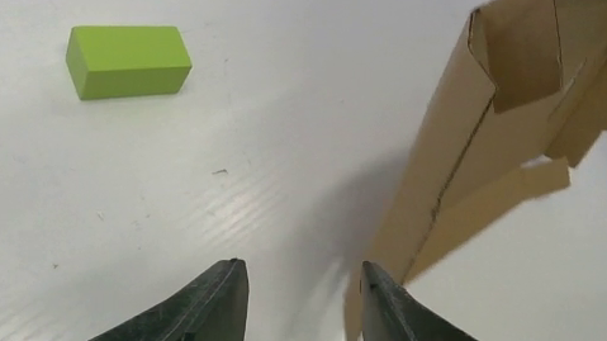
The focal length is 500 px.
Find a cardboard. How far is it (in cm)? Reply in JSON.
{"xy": [549, 62], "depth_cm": 16.5}
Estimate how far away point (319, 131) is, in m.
0.31
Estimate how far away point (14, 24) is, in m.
0.23
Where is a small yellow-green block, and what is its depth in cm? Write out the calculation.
Pixel: (113, 60)
Edge pixels: (67, 62), (190, 62)
Size in the image = 190 - 67 = 123 px
True size ≈ 5.6 cm
Distance = focal length × true size / size in the image = 500 × 5.6 / 123 = 22.8 cm
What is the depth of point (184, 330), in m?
0.09
